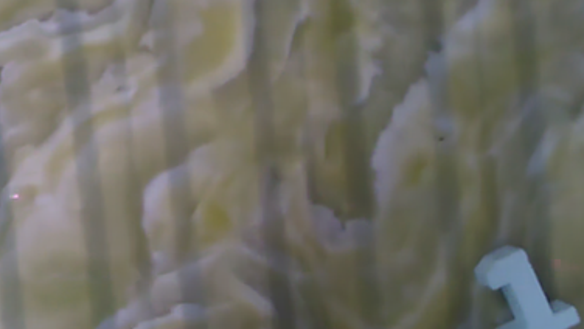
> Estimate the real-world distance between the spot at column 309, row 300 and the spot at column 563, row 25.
167 millimeters
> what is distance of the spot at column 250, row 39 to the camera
311 millimeters
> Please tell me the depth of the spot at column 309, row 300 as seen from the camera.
316 millimeters
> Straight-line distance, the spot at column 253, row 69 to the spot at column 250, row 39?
13 millimeters
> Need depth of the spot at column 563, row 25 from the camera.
330 millimeters
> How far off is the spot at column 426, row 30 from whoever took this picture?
322 millimeters
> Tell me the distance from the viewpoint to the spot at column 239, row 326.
312 millimeters
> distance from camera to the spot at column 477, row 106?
325 millimeters
